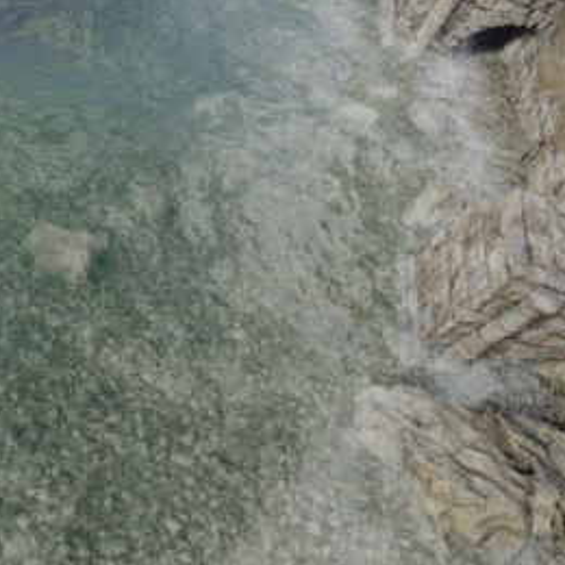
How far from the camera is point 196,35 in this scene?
56.2 feet

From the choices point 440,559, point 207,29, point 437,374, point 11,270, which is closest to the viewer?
point 440,559

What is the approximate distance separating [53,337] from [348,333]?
5.37 meters

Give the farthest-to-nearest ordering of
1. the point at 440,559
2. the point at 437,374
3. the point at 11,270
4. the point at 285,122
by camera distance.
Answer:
the point at 285,122 → the point at 437,374 → the point at 11,270 → the point at 440,559

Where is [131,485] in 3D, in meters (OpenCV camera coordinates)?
(-2.31, 3.11, 10.30)

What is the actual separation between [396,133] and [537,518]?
951cm

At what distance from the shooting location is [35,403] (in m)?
10.5

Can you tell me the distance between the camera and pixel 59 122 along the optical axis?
14.2 m

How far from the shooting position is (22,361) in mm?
10878

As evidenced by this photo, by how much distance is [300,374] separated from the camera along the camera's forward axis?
1239cm

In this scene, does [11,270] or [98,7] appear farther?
[98,7]

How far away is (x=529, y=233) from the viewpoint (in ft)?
38.5

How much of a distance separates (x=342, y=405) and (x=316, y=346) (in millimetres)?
1234

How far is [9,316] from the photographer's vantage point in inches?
444

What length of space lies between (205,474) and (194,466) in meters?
0.22

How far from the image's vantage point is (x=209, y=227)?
13856 mm

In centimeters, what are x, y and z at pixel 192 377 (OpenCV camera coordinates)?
(-156, 165, 1173)

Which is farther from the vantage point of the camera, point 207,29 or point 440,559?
point 207,29

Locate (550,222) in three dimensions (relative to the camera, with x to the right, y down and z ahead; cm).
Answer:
(455, -97, 1212)

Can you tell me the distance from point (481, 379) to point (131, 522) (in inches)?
276

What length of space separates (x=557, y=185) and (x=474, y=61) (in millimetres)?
4846

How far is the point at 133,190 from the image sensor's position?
45.2 feet

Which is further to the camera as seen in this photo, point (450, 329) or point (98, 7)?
point (98, 7)
